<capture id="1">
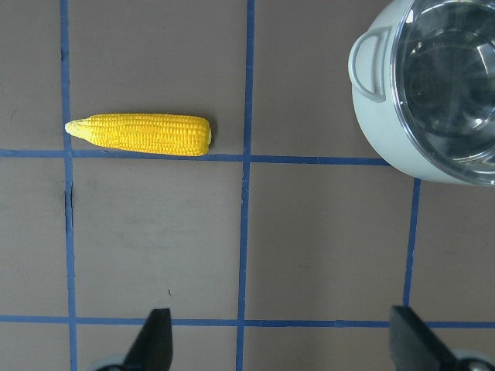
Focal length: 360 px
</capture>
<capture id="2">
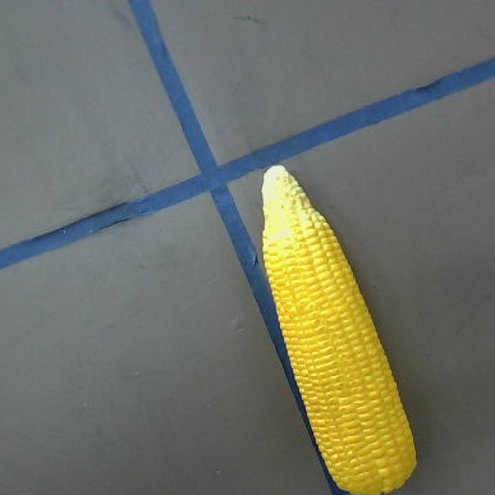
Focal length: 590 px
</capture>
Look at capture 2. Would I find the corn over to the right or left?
right
